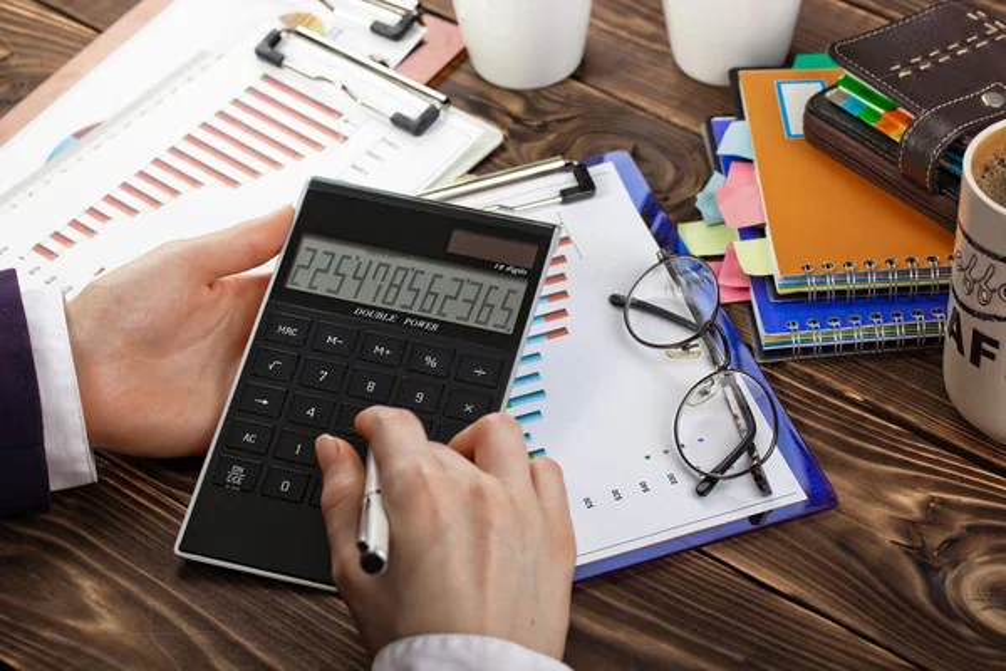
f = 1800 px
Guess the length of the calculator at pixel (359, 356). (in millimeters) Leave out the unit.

229

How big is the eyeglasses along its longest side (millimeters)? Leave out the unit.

138

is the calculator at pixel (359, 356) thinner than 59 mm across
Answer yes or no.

no

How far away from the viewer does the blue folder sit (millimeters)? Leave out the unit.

948

